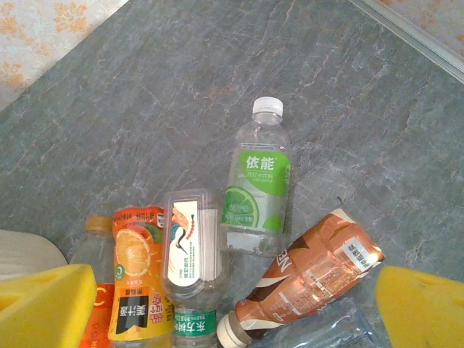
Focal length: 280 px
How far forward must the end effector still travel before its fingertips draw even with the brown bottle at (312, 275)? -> Roughly 10 cm.
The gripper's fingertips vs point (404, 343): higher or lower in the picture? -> Higher.
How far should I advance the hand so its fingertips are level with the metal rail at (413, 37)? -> Roughly 29 cm.
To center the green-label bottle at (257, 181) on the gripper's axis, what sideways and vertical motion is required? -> Right by 2 cm, down by 5 cm.
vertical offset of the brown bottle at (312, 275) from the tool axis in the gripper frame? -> Down by 10 cm.
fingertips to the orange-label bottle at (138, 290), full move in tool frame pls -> Left by 9 cm, down by 15 cm, forward by 12 cm.
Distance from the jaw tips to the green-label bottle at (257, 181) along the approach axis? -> Roughly 16 cm.
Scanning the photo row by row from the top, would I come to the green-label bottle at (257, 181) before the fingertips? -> Yes.
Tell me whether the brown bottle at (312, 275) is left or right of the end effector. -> Right.
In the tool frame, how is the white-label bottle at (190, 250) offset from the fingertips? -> Left by 4 cm, down by 11 cm, forward by 13 cm.
